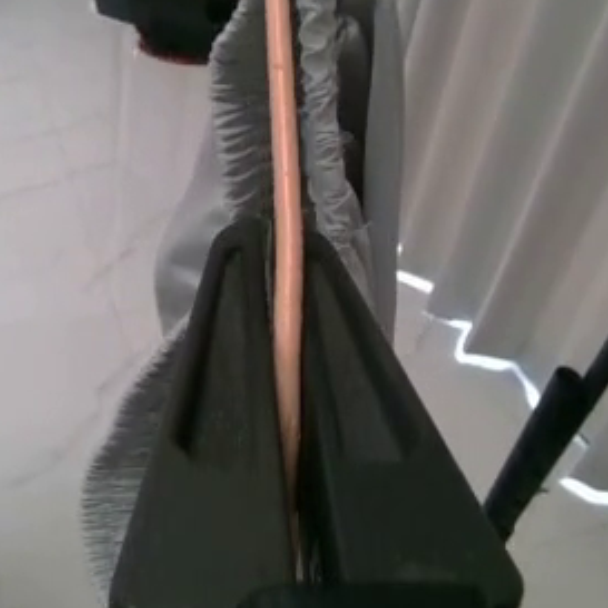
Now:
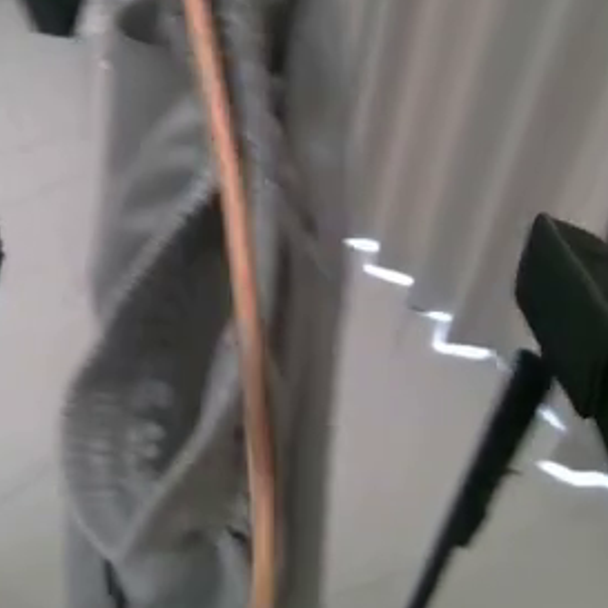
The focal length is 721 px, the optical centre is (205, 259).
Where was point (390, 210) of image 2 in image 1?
[417, 215]
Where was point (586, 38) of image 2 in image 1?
out of view
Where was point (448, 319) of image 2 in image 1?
[470, 329]
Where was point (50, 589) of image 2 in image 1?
[60, 573]
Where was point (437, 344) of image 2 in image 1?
[458, 353]
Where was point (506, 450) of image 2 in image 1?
[543, 470]
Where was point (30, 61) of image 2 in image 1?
[60, 41]
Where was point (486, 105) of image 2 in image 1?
[527, 113]
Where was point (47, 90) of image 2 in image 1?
[80, 74]
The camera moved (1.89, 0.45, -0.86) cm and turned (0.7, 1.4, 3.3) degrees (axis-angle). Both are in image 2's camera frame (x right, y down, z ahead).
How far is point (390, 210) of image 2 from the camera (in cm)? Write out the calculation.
Same point in image 1: (417, 215)
Lens distortion: small
With the camera's turn undone = (417, 215) rotated by (-0.7, -1.4, -3.3) degrees = (395, 213)
Parallax in x = 395 - 390 = 5 px, too small to triangulate
Depth: about 187.9 cm
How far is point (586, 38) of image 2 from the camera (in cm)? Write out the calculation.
Same point in image 1: out of view, so can't triangulate
Depth: about 128.8 cm
